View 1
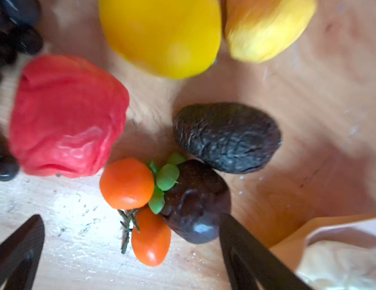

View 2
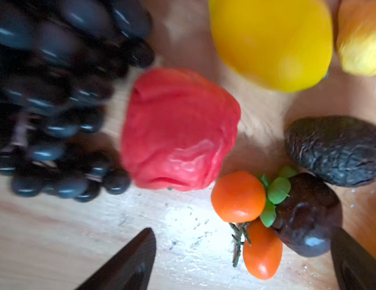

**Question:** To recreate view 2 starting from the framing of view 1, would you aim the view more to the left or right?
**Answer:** left

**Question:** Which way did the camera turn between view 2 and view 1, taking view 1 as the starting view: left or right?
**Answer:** left

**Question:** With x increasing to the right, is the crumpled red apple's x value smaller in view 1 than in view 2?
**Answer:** yes

